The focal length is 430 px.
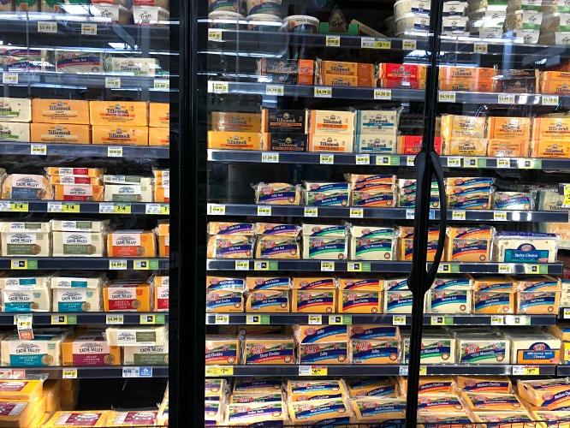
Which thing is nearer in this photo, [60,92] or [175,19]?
[175,19]

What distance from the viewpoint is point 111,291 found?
186 cm

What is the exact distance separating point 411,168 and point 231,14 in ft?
3.47

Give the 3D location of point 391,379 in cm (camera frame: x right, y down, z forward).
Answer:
(52, 81, 211)

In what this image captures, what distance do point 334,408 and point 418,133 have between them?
130 cm

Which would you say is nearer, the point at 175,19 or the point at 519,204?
the point at 175,19

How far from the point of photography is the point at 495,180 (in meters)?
2.12

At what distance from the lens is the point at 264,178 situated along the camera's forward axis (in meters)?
2.05

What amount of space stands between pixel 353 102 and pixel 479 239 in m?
0.88

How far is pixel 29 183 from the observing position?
1826 mm

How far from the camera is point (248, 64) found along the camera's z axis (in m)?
1.87

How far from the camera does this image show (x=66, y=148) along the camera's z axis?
171 centimetres

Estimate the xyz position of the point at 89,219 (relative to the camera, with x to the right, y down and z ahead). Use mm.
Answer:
(-878, 25, 1929)

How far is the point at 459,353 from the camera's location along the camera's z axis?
6.59 feet

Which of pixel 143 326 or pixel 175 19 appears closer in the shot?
pixel 175 19

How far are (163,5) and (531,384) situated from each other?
2.39m

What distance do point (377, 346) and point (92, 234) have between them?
1377 millimetres

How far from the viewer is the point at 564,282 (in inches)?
81.0

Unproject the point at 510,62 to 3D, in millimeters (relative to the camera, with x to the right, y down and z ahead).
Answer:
(1070, -721, 2039)

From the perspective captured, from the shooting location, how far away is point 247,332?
2.07 metres

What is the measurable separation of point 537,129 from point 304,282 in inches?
50.8
